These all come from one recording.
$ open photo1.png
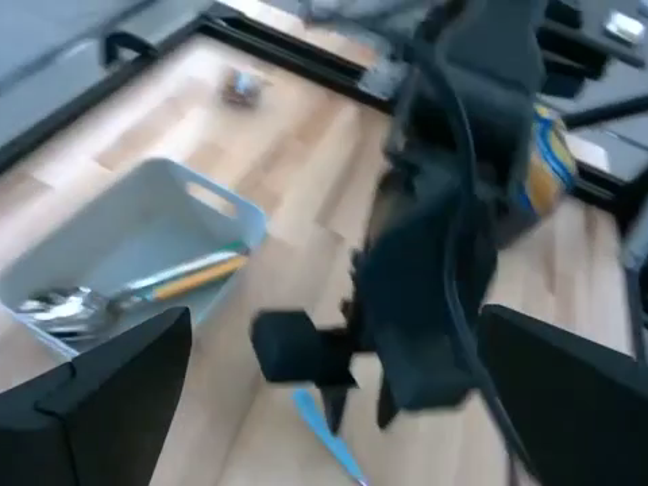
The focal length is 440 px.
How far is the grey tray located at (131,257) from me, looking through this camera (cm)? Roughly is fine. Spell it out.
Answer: Forty-three centimetres
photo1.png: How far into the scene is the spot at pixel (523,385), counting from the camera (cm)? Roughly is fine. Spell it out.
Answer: Nine centimetres
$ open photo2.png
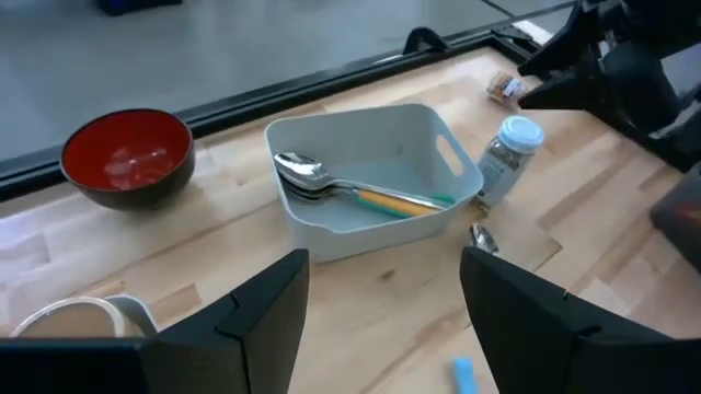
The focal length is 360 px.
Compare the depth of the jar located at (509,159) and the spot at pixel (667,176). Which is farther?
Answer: The spot at pixel (667,176)
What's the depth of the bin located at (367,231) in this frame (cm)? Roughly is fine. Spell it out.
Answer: Thirty-three centimetres
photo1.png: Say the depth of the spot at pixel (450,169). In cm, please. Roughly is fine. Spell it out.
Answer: Twenty-three centimetres
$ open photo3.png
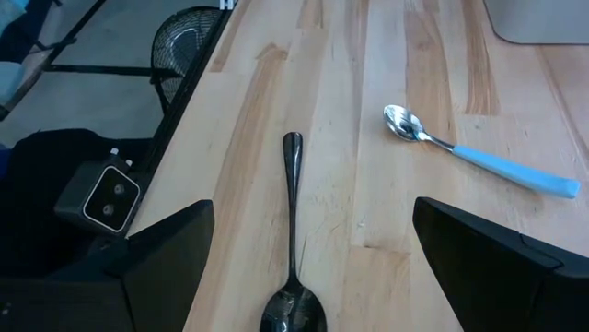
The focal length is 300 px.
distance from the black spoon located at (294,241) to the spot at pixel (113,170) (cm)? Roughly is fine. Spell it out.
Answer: Fifteen centimetres
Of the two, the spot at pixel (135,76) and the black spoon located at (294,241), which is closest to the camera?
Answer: The black spoon located at (294,241)
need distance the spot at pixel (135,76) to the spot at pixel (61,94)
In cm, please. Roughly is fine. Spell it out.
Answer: Forty-two centimetres
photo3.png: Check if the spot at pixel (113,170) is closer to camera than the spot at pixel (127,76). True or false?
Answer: True
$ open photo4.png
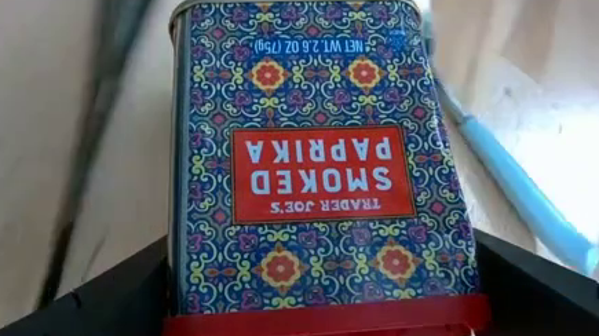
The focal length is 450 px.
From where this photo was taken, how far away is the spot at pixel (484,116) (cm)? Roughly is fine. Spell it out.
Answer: Twenty-one centimetres
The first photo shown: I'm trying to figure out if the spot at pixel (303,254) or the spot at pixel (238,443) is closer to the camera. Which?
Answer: The spot at pixel (238,443)
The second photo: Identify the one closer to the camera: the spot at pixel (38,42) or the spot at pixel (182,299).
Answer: The spot at pixel (182,299)
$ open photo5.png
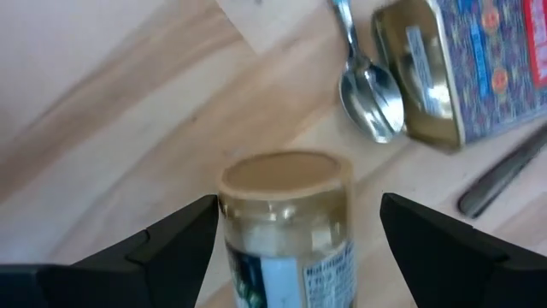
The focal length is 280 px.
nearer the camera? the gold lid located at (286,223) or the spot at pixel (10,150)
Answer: The gold lid located at (286,223)
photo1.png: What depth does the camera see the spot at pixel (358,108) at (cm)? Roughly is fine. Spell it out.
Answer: Seventy centimetres
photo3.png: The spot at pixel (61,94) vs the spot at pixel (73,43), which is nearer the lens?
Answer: The spot at pixel (61,94)
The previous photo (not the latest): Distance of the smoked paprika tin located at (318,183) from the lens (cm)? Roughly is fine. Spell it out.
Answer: Nine centimetres
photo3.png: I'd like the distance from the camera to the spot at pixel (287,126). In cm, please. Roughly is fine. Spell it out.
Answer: Thirty centimetres
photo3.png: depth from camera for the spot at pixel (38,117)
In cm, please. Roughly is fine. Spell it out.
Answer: One hundred fifty-five centimetres
